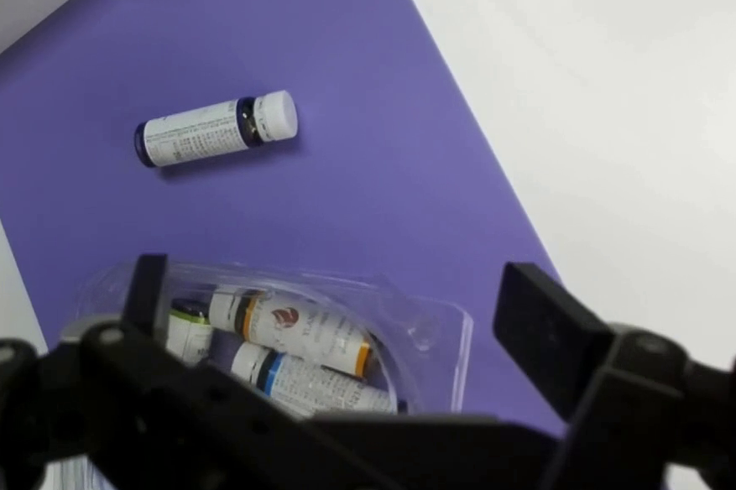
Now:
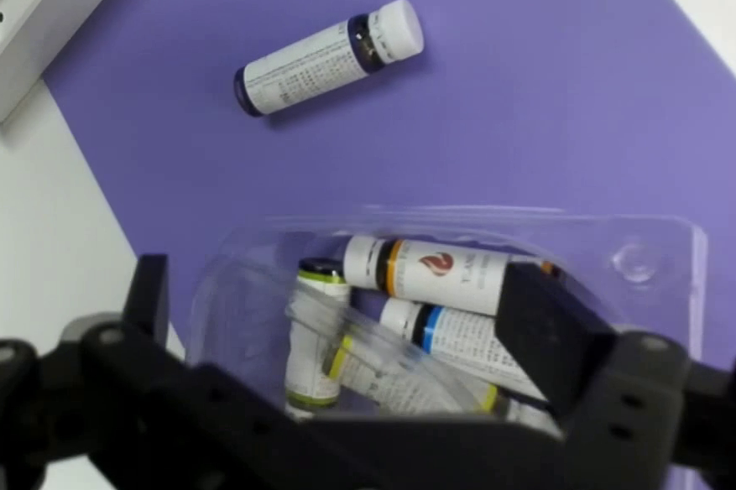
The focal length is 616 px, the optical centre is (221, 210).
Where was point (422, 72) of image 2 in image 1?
[293, 153]
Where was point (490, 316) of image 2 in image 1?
[321, 366]
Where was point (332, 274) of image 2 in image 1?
[199, 315]
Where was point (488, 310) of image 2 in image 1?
[321, 360]
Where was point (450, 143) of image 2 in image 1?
[308, 216]
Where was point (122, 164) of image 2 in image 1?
[20, 189]
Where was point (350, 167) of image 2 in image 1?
[226, 223]
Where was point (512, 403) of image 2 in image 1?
hidden
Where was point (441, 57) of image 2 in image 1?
[309, 143]
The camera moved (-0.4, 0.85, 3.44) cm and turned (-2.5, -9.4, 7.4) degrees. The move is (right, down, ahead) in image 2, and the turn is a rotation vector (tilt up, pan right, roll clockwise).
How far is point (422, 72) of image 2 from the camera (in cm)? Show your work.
Same point in image 1: (293, 153)
Lens distortion: small
Corrected for the turn = (293, 153) rotated by (2.5, 9.4, -7.4) degrees = (389, 108)
Shift in y = 108 - 72 = 36 px
Pixels from centre = 108 - 210 = -102 px
Depth = (focal length · move down - pixels from centre · move ahead) / shift = (616 · 0.85 - (-102) · 3.44) / 36 = (523.6 - (-350.88)) / 36 = 874.48 / 36 = 24.3 cm
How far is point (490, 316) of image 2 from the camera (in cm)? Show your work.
Same point in image 1: (321, 366)
Lens distortion: small
Corrected for the turn = (321, 366) rotated by (2.5, 9.4, -7.4) degrees = (445, 323)
Shift in x = 445 - 490 = -45 px
Pixels from centre = 445 - 221 = 224 px
Depth = (focal length · move right - pixels from centre · move ahead) / shift = (616 · (-0.4) - 224 · 3.44) / (-45) = (-246.4 - 770.56) / (-45) = -1016.96 / (-45) = 22.6 cm
